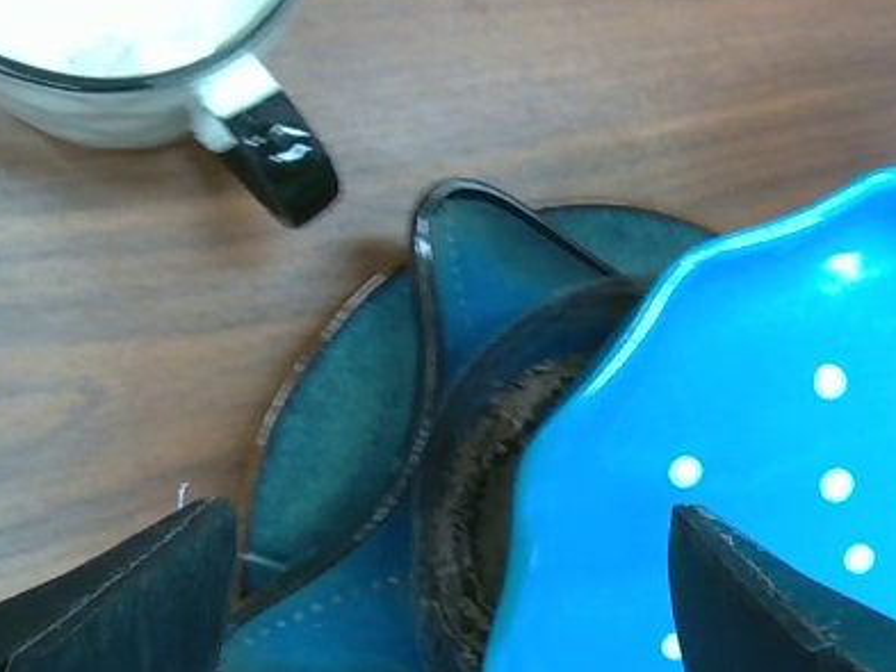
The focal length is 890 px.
Query: Should you shift left or right to be lined up with the glossy blue star-shaped dish at (x=846, y=379)?
Result: Right.
Query: After going 1 inch forward, am I still short of the glossy blue star-shaped dish at (x=846, y=379)?
Result: Yes.
